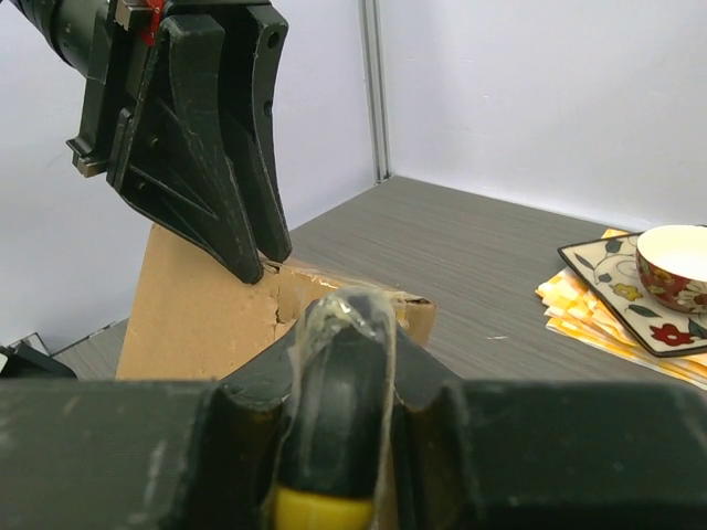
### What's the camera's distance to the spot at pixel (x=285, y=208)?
approx. 853 mm

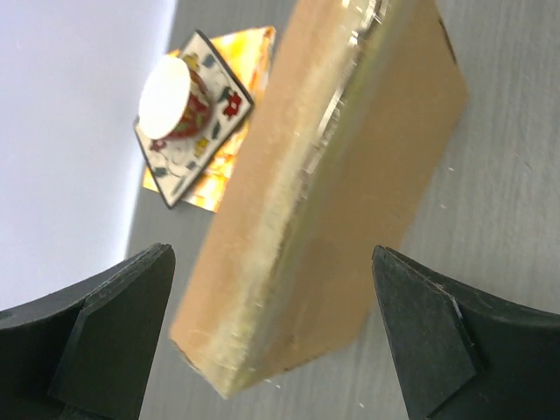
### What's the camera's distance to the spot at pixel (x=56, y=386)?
approx. 71 mm

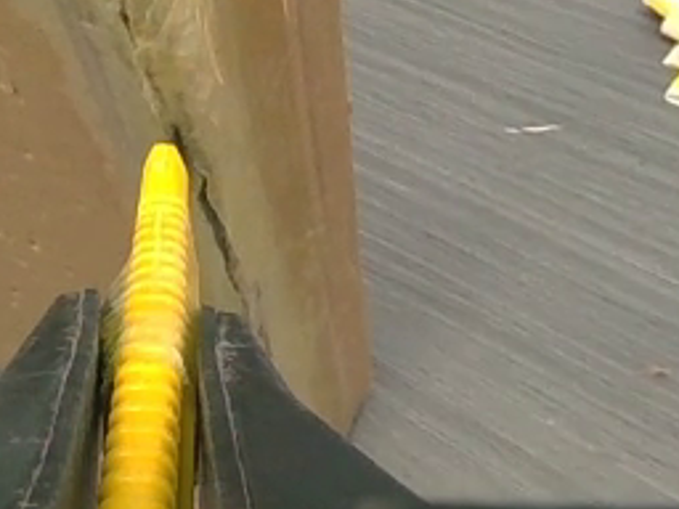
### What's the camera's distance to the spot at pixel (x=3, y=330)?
approx. 342 mm

